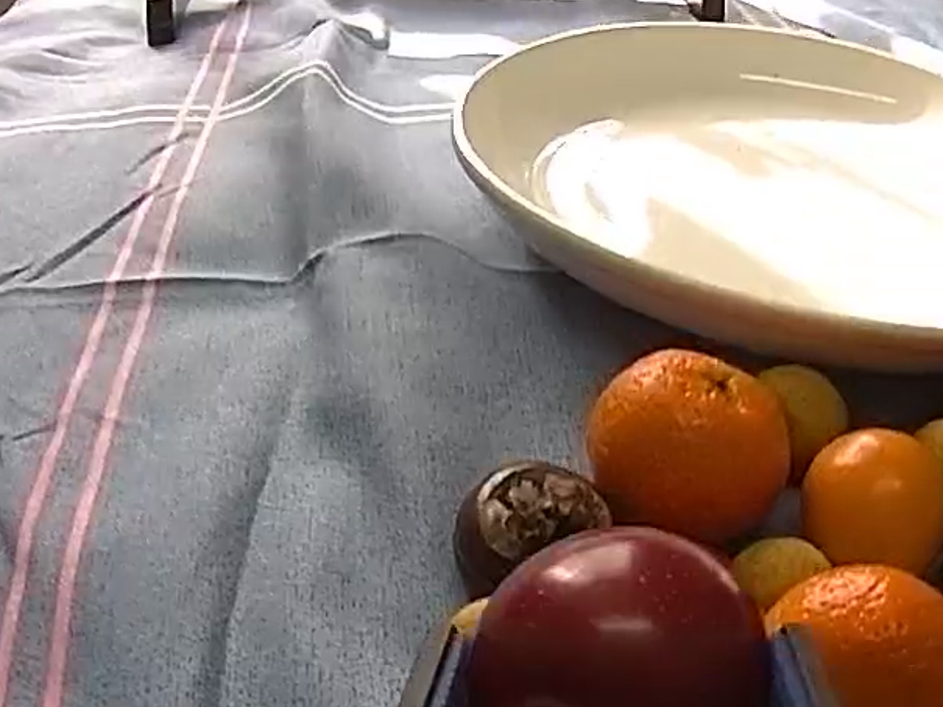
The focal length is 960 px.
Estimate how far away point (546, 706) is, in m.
0.108
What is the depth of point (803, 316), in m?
0.237
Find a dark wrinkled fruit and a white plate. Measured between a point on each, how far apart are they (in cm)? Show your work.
Dark wrinkled fruit: pixel (526, 508), depth ≈ 19.7 cm
White plate: pixel (777, 192), depth ≈ 35.5 cm
Gap across the image ≈ 13.1 cm
Depth gap = 35.5 - 19.7 = 15.8 cm
Straight-line distance = sqrt(gap across the image^2 + depth gap^2) = sqrt(13.1^2 + 15.8^2) = 20.5 cm
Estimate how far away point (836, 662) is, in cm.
15.9
